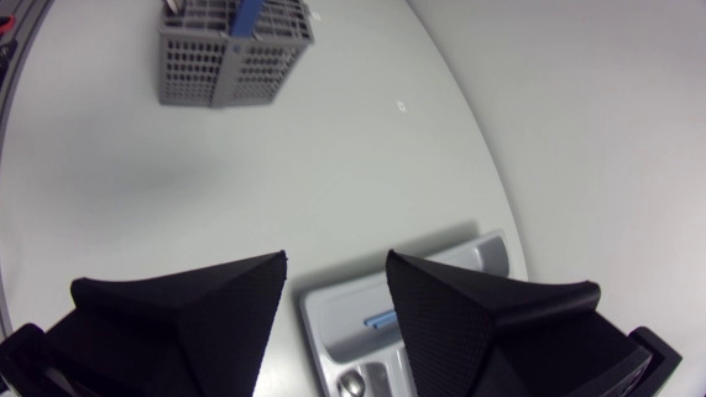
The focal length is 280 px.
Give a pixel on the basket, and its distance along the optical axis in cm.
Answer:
(234, 43), 21.1 cm

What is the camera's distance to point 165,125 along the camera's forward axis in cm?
24.8

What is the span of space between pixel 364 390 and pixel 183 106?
1.260 feet

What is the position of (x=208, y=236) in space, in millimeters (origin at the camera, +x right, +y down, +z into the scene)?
(-140, 39, 246)

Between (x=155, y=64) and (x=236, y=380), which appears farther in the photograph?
(x=155, y=64)

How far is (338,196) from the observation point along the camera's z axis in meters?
0.34

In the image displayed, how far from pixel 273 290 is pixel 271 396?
21.4cm

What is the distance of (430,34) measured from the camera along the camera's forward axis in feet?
2.20

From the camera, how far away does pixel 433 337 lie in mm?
70

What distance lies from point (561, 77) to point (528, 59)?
0.296ft

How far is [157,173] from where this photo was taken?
232mm

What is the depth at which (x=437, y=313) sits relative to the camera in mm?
69

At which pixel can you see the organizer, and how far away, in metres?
(328,311), 0.290 metres

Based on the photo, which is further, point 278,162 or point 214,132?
point 278,162

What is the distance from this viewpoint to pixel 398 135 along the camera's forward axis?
442 millimetres

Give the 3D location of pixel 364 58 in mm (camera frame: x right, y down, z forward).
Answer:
(22, -251, 462)

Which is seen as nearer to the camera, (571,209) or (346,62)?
(346,62)

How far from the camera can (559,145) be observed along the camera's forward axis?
1.578 feet

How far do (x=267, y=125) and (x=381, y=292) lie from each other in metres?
0.25
